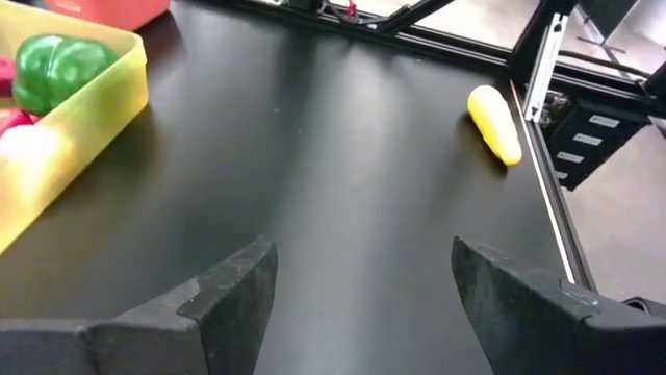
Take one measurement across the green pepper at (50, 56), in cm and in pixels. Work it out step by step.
Real size ≈ 5.9 cm
Endpoints: (35, 35), (77, 91)
Size in pixels = √((77 - 35)² + (91 - 35)²) = 70 px
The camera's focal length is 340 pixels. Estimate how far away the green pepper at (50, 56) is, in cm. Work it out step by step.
Depth = focal length × real size / size in pixels = 340 × 5.9 / 70 = 28.7 cm
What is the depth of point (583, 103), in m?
0.56
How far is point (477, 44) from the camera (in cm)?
56.8
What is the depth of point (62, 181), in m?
0.28
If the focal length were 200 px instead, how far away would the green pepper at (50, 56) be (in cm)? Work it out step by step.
Depth = focal length × real size / size in pixels = 200 × 5.9 / 70 = 16.9 cm
